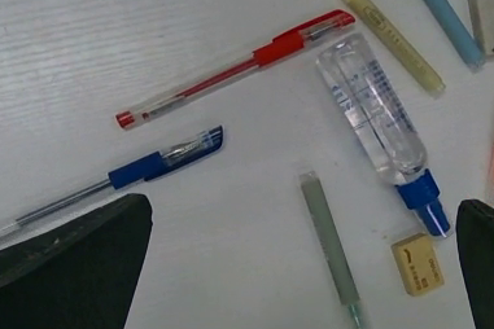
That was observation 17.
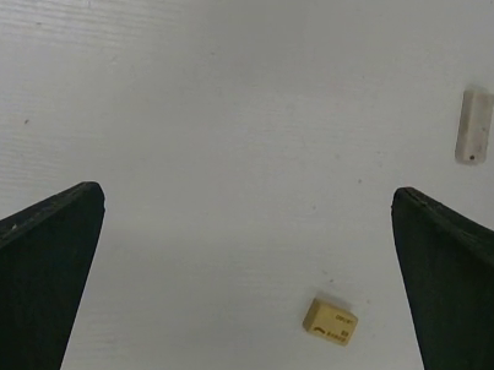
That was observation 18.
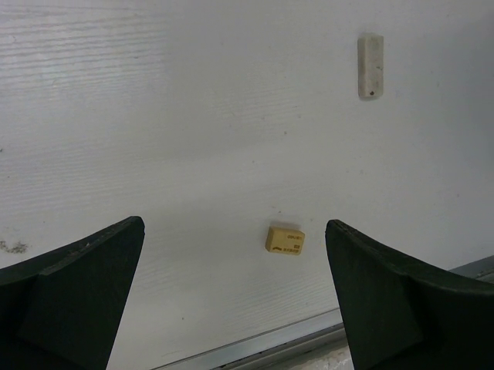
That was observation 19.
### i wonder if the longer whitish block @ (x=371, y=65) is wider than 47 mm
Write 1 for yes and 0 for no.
0

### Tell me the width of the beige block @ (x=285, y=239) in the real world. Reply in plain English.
24 mm wide.

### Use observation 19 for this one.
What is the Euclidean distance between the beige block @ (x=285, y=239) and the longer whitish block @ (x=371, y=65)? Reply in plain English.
Looks like 179 mm.

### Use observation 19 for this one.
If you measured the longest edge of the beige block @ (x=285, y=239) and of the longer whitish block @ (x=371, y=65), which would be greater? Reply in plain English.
The longer whitish block.

